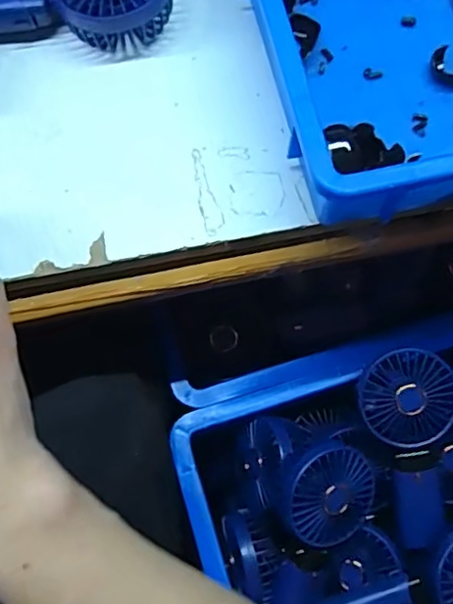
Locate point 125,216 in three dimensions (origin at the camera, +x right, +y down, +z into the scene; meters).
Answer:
(-0.069, -0.060, 0.429)

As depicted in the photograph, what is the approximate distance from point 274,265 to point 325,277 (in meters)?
0.182

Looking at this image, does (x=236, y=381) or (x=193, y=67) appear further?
(x=236, y=381)

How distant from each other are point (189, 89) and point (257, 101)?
5.2 cm

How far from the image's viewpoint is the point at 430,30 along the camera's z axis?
1.588 feet

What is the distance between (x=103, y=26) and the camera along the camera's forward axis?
1.450 feet

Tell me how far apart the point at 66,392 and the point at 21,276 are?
0.147m

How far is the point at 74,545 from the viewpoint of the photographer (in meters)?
0.262

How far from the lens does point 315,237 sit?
1.472 ft

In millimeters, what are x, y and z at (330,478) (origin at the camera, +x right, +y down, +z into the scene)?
(89, 149, 506)

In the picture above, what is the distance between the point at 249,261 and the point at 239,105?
4.72 inches

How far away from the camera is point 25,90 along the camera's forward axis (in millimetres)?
466

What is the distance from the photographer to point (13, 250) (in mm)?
421

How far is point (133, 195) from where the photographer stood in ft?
1.429

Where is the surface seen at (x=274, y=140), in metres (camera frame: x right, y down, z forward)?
(0.036, -0.119, 0.452)

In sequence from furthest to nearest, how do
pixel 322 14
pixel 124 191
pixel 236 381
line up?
pixel 236 381 → pixel 322 14 → pixel 124 191

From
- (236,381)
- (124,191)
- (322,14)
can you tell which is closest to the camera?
(124,191)

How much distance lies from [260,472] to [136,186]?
0.966ft

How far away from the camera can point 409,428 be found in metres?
0.529

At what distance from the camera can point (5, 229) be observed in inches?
16.85

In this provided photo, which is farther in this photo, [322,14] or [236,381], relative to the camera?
[236,381]

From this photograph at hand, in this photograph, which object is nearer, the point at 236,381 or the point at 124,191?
the point at 124,191

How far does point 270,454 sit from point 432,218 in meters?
0.269
